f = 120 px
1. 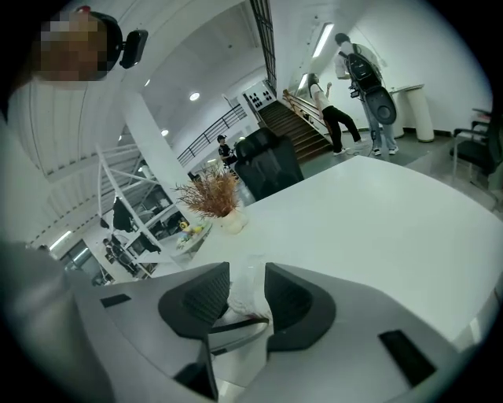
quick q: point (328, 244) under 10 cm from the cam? no
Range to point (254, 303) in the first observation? 18.3 cm
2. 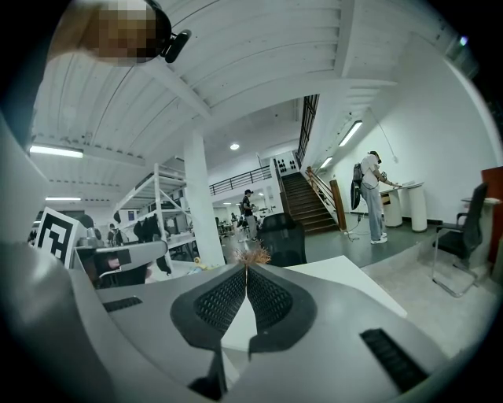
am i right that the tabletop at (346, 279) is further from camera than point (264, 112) no
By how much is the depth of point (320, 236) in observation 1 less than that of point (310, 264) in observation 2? 48.6 cm
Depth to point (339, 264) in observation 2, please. 59.3 cm
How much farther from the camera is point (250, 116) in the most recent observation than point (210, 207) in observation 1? 400.9 cm
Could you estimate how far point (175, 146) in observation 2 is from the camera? 168.1 cm
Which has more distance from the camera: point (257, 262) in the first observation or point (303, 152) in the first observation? point (303, 152) in the first observation
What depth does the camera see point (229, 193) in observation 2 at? 606.4 cm
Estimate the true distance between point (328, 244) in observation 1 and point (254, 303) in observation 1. 18.2 cm
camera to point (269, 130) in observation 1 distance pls 78.2 cm
